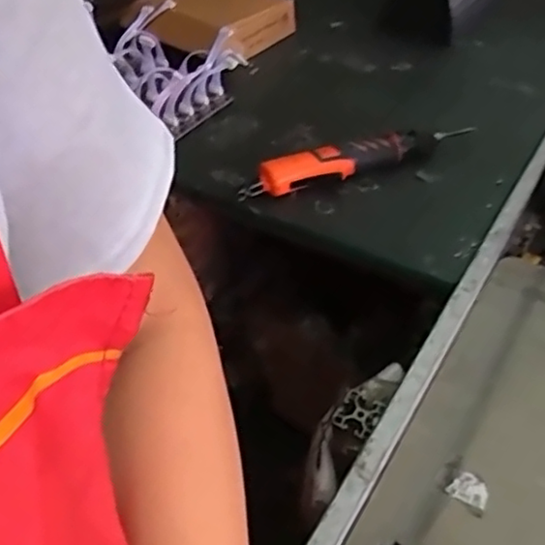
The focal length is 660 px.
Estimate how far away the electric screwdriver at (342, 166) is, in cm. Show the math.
Opposite edges: (238, 190), (475, 127)
Actual size across the line of sight ≈ 30.7 cm
Size in the image = sqrt((475 - 238)^2 + (190 - 127)^2) = 245 px
Distance from the camera = focal length * actual size / size in the image = 660 * 30.7 / 245 = 82.7 cm
